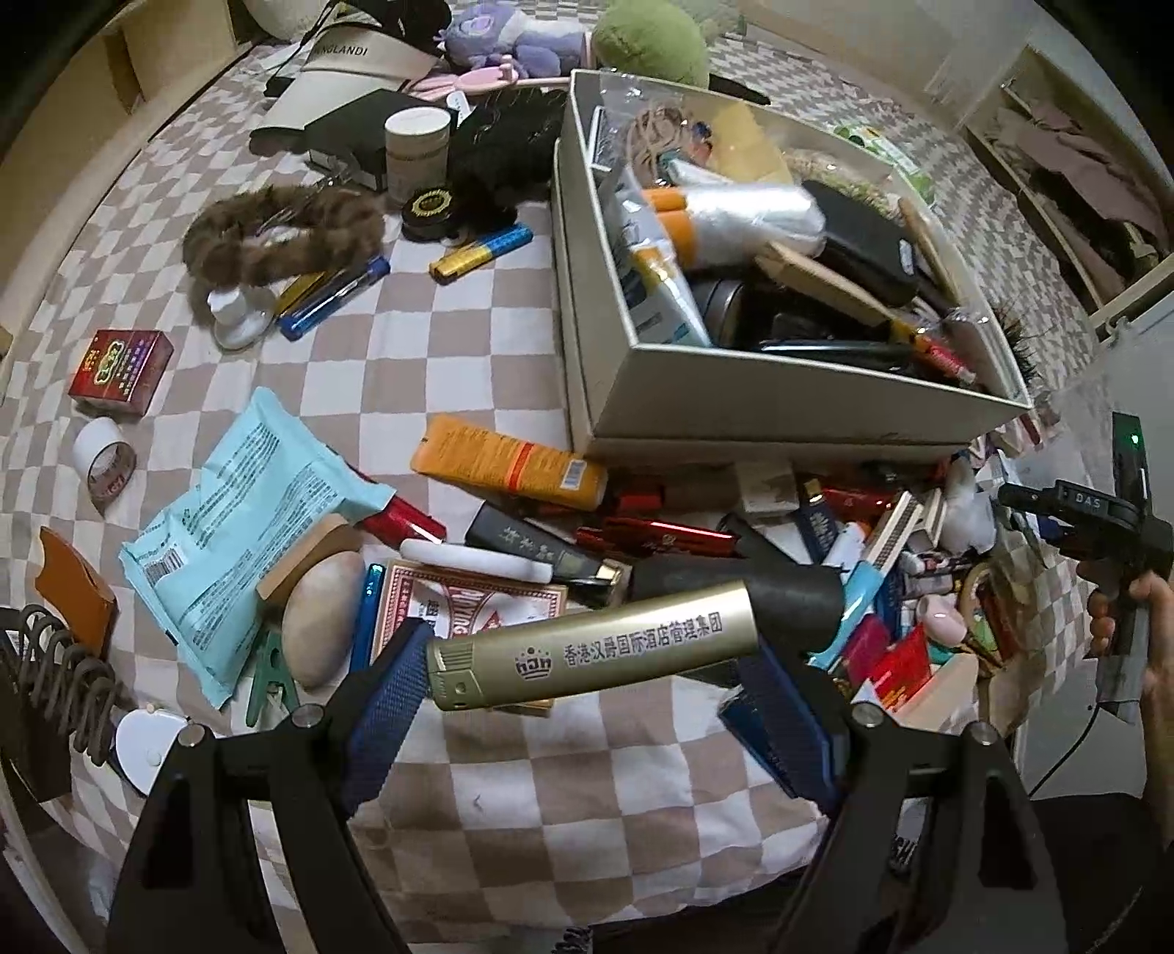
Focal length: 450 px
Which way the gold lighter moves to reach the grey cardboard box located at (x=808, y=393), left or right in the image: right.
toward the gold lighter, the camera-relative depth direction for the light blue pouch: closer
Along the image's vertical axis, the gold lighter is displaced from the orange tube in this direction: down.
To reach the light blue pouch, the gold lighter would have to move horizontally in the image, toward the left.
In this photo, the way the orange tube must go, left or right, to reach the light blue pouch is left.
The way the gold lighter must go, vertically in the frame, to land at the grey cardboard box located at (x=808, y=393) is up.
